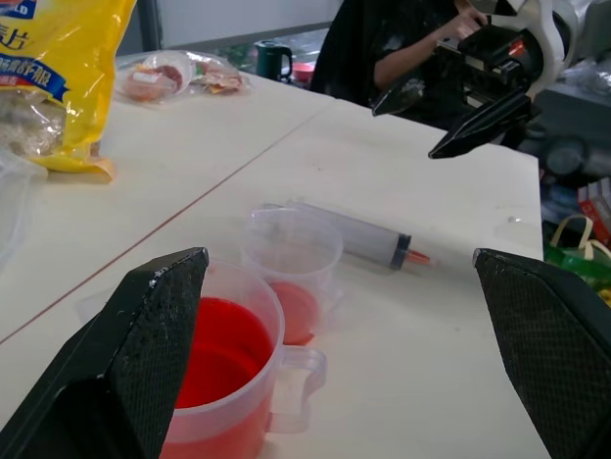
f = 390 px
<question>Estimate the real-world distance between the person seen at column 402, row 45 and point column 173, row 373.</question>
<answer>~122 cm</answer>
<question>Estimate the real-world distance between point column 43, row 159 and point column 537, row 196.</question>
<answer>~63 cm</answer>
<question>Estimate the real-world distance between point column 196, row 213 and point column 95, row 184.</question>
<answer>~12 cm</answer>
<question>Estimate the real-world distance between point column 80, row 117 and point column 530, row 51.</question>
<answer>~43 cm</answer>
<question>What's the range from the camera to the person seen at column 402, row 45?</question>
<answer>~111 cm</answer>
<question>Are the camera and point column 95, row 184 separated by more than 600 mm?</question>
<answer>no</answer>
